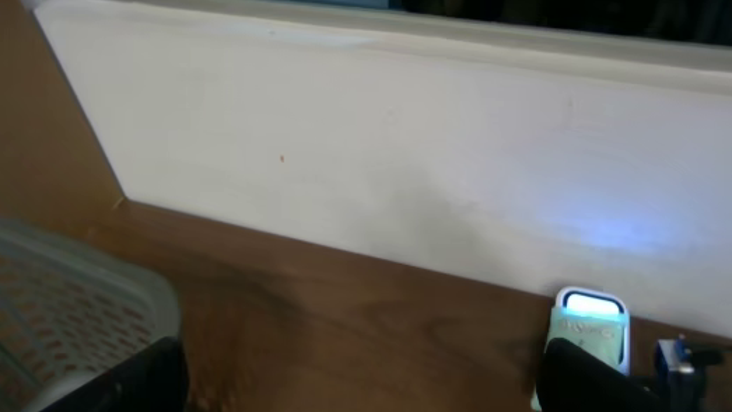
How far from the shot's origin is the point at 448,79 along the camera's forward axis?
509mm

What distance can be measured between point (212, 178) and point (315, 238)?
0.20 m

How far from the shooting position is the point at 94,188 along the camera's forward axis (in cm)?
78.6

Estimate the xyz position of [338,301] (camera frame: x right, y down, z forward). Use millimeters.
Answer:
(-43, 145, 691)

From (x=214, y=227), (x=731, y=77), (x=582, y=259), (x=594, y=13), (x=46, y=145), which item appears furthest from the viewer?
(x=214, y=227)

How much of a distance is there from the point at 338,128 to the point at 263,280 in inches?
11.07

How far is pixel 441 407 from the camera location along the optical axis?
0.58m

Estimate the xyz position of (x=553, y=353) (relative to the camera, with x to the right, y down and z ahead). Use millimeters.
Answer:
(37, 29, 90)

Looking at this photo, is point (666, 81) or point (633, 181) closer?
point (666, 81)

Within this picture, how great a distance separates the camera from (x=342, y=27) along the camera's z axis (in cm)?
51.3

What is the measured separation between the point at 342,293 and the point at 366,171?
197mm

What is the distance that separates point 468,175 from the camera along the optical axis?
0.59 meters

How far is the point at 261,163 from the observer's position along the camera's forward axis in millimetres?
688

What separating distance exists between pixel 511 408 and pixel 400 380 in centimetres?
14.2

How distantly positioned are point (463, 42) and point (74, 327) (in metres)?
0.52

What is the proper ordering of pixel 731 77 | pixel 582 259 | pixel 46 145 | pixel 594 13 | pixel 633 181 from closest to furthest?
pixel 731 77, pixel 594 13, pixel 633 181, pixel 582 259, pixel 46 145

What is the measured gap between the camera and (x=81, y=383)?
563 millimetres

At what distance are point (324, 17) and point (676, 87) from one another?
379mm

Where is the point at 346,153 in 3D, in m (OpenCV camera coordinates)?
(-0.027, -0.072, 0.625)

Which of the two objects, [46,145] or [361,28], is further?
[46,145]

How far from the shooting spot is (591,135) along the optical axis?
1.648 feet

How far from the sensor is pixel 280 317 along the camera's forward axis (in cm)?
67.3

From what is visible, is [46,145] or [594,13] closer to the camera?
[594,13]
